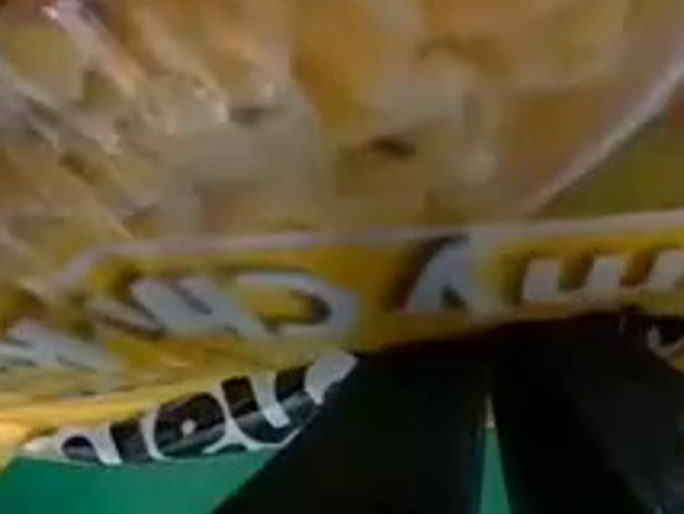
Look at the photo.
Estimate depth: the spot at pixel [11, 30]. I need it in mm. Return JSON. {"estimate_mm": 70}
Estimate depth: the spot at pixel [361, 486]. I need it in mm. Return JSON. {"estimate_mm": 65}
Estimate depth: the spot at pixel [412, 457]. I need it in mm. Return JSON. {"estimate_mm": 68}
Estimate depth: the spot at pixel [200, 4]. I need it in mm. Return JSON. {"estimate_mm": 68}
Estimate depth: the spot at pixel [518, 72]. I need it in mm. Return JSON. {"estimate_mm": 71}
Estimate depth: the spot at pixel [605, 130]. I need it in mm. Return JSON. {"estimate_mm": 75}
